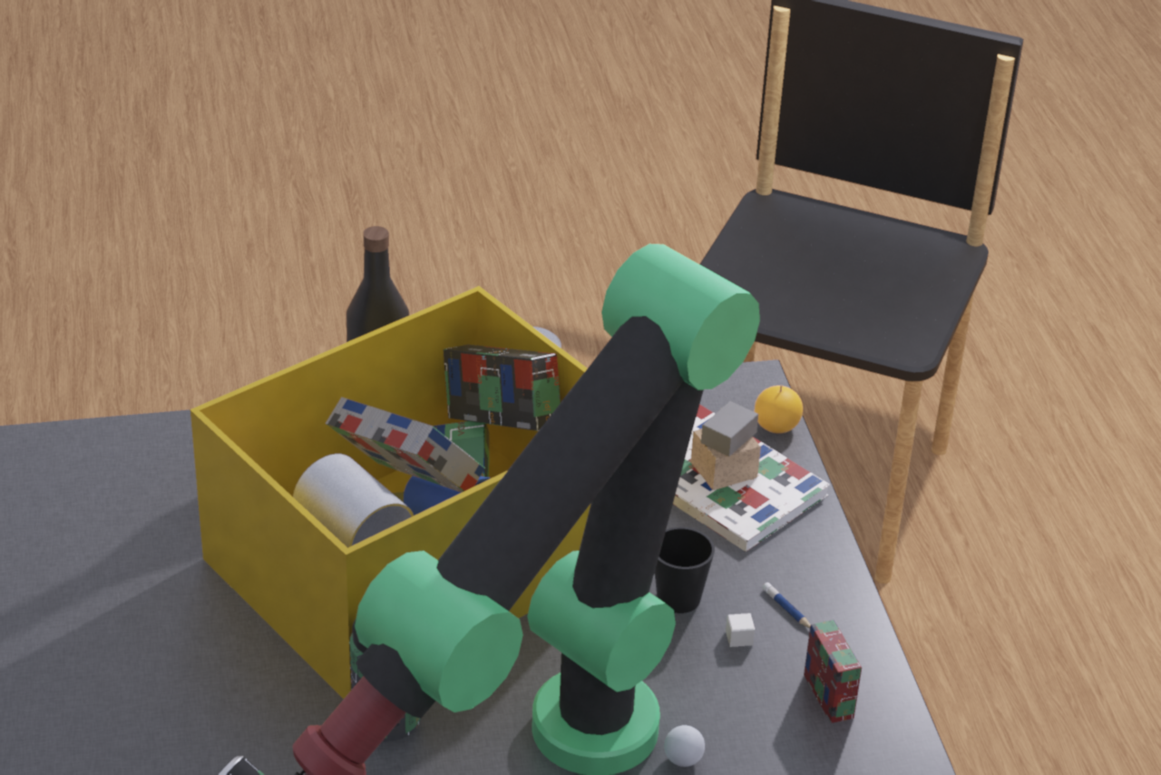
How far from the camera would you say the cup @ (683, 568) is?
2.53 m.
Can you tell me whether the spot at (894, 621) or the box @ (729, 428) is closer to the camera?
The box @ (729, 428).
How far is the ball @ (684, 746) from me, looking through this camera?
2.37 m.
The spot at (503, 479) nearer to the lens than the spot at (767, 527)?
Yes.
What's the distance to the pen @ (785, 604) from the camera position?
2.59 m.
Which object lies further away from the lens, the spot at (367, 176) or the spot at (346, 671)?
The spot at (367, 176).
